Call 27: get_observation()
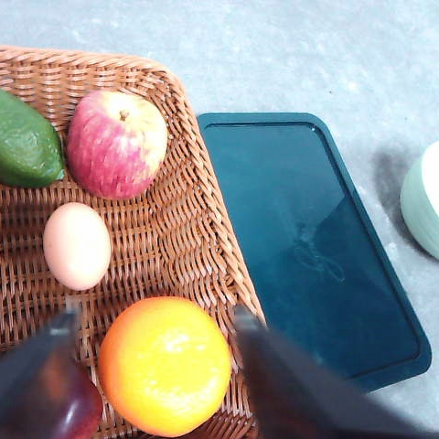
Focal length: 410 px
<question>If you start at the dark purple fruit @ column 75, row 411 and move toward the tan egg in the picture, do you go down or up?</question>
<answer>up</answer>
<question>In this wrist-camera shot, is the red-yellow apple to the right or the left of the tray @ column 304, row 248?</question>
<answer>left</answer>
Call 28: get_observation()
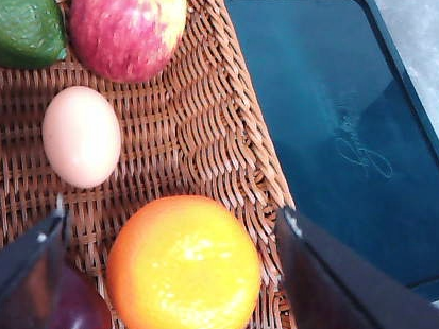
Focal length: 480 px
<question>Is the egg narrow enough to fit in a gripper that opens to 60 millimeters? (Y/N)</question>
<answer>Y</answer>
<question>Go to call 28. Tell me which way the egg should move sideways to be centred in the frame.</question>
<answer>right</answer>
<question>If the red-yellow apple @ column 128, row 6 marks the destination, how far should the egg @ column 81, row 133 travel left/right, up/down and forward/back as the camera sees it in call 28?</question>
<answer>right: 25 millimeters, up: 71 millimeters, forward: 8 millimeters</answer>
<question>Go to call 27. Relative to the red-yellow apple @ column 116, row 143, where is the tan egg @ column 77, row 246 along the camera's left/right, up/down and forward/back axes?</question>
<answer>left: 24 millimeters, down: 66 millimeters, back: 9 millimeters</answer>
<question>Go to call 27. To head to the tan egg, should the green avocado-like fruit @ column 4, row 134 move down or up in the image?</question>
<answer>down</answer>
